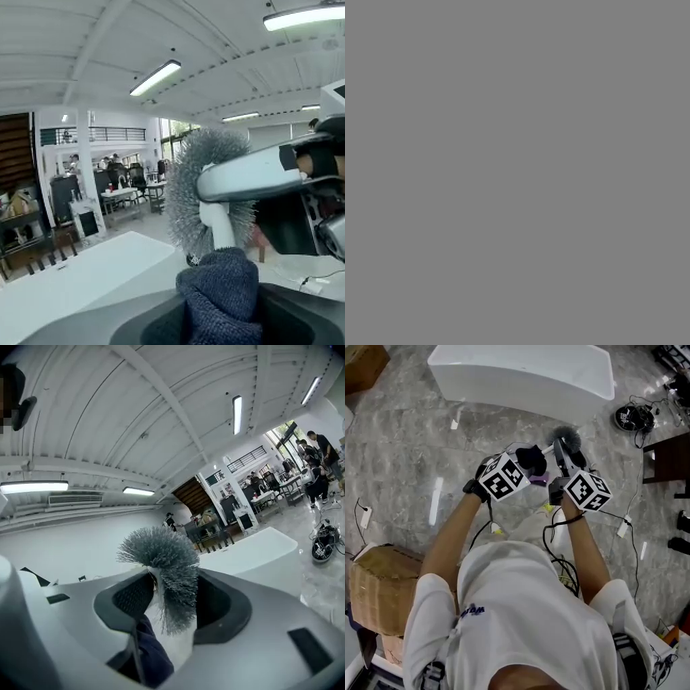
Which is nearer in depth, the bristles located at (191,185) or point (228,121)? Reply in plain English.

When the bristles located at (191,185) and point (228,121) are compared by distance to the camera, the closer is the bristles located at (191,185).

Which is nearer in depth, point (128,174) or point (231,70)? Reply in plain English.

When point (128,174) and point (231,70) are compared by distance to the camera, the closer is point (231,70).

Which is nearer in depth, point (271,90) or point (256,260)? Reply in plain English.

When point (271,90) and point (256,260) are compared by distance to the camera, the closer is point (256,260).

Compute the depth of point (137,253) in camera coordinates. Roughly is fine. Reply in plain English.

From the viewpoint of this photo, point (137,253) is 1.2 metres away.

